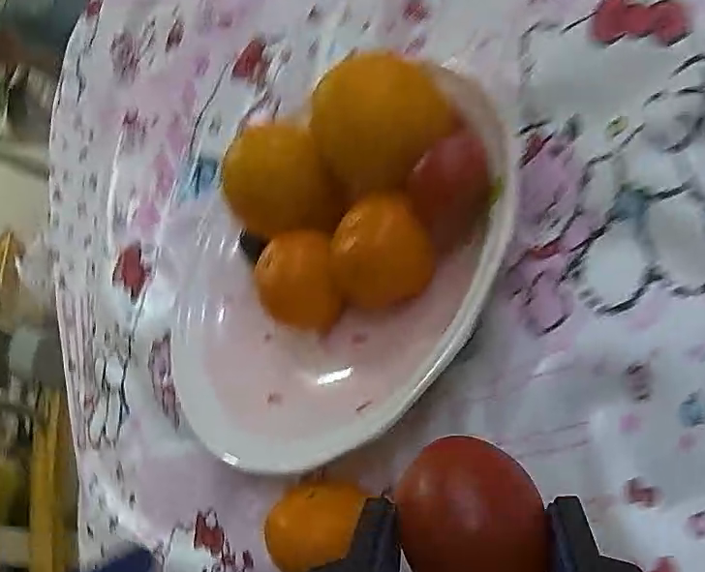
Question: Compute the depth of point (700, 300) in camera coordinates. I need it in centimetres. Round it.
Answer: Approx. 15 cm

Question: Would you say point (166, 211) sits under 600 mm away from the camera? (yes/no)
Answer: Yes

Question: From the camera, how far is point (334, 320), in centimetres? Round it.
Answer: Approx. 26 cm

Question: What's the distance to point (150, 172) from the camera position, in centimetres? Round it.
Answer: Approx. 42 cm

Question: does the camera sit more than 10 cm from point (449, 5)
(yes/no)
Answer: Yes

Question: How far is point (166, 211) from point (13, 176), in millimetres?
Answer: Approx. 2516 mm

